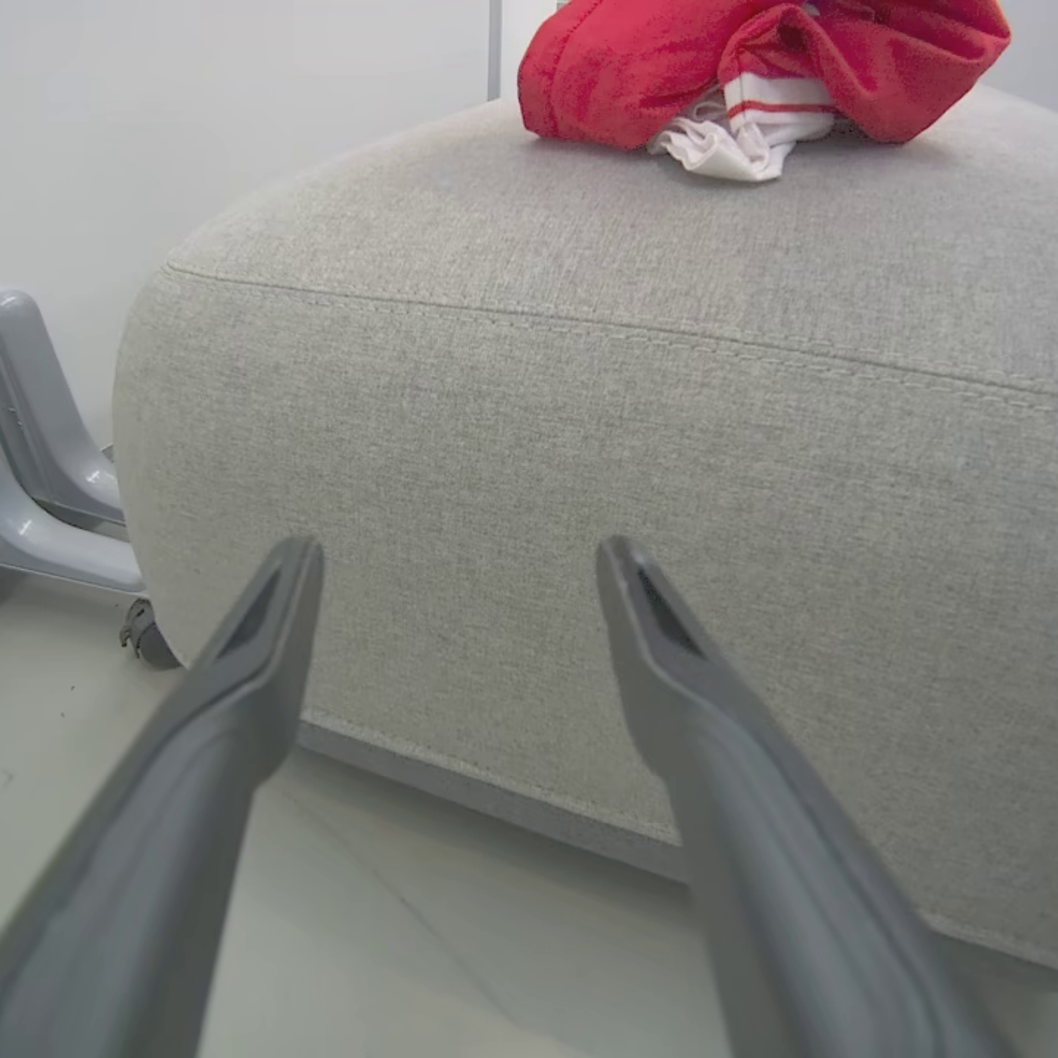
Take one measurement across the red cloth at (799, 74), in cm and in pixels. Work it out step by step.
True size ≈ 18.6 cm
Edges: (519, 74), (980, 74)
Size in pixels = 980 − 519 = 461 px
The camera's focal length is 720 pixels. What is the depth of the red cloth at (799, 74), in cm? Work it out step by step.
Depth = focal length × true size / size in pixels = 720 × 18.6 / 461 = 29.0 cm
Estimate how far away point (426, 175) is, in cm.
32.0
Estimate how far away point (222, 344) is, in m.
0.29
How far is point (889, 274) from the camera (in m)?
0.23
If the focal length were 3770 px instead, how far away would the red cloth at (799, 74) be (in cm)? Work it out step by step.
Depth = focal length × true size / size in pixels = 3770 × 18.6 / 461 = 152.1 cm
